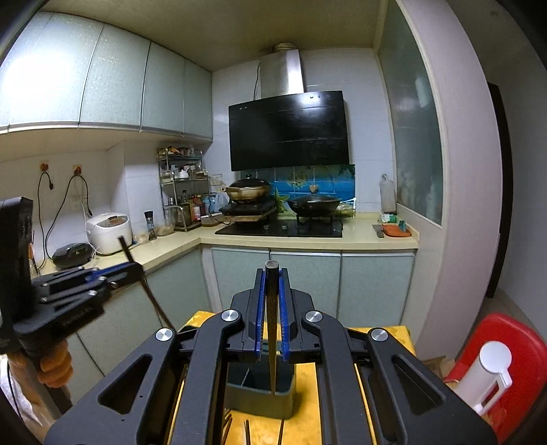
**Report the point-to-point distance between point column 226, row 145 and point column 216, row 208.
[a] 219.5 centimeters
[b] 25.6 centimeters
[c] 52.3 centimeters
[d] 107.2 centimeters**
[c]

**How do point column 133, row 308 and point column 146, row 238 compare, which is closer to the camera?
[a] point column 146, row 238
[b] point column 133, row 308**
[b]

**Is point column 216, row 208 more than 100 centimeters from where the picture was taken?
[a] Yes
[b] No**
[a]

